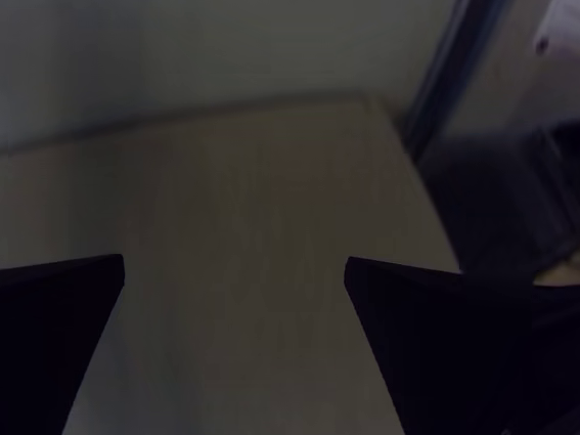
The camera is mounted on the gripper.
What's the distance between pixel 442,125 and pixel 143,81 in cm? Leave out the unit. 53
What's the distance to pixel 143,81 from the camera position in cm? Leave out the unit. 37
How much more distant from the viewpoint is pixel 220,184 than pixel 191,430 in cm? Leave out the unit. 12
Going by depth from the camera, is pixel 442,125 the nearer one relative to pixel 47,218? No.
